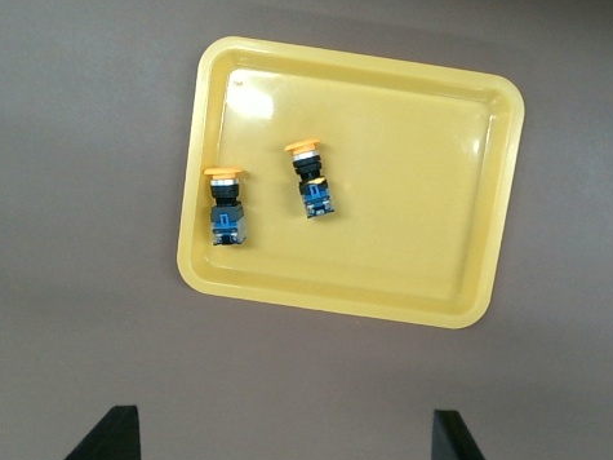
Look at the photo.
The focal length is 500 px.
the yellow tray at [423, 185] distance to camera = 539 mm
the spot at [392, 355] distance to camera = 558 mm
the spot at [198, 348] distance from lens = 568 mm
depth reading for the spot at [170, 142] = 548 mm
depth of the spot at [443, 381] = 558 mm
the spot at [482, 110] distance to camera = 529 mm
